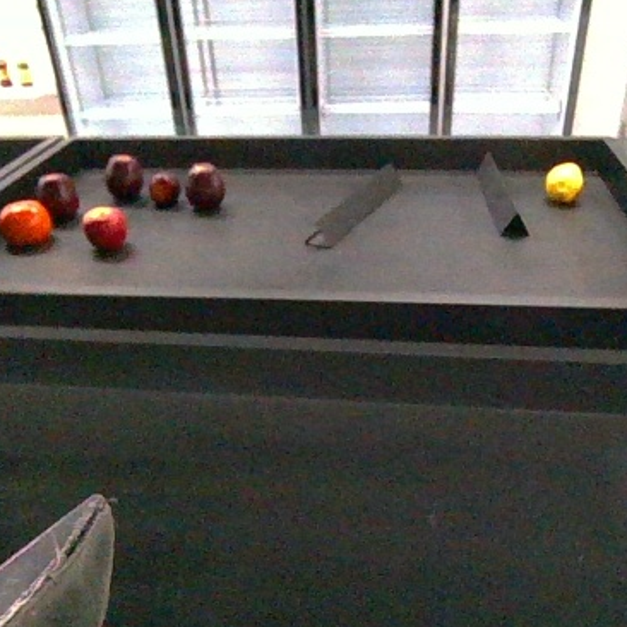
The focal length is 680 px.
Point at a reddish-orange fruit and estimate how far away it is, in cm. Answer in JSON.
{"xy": [24, 223], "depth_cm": 113.6}
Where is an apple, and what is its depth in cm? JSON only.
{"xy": [105, 223], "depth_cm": 110.7}
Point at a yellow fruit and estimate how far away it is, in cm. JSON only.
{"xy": [566, 177], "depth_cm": 125.0}
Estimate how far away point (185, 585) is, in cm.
56.6
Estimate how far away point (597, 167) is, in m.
1.391
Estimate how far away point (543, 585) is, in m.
0.560
